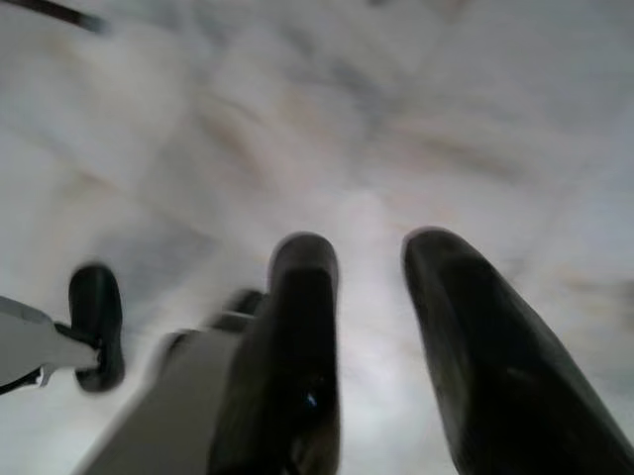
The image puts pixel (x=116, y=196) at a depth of 64.6 centimetres.
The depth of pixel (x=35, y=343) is 44.4 centimetres.
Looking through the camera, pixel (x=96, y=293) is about 61.1 centimetres away.
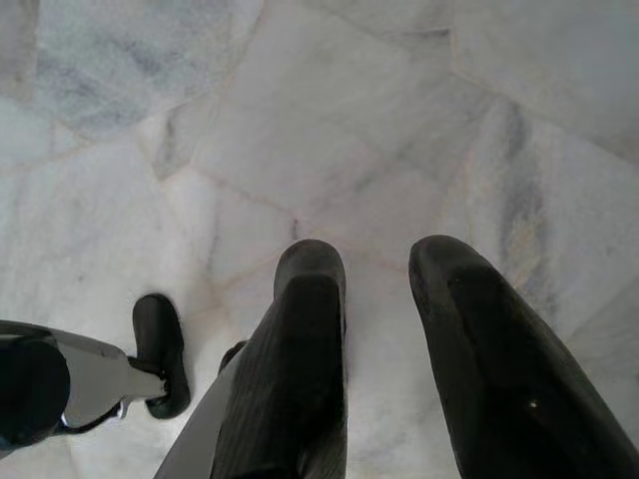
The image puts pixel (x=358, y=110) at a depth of 62.7 centimetres.
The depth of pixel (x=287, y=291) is 7.1 centimetres.
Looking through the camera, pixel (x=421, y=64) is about 62.3 centimetres away.
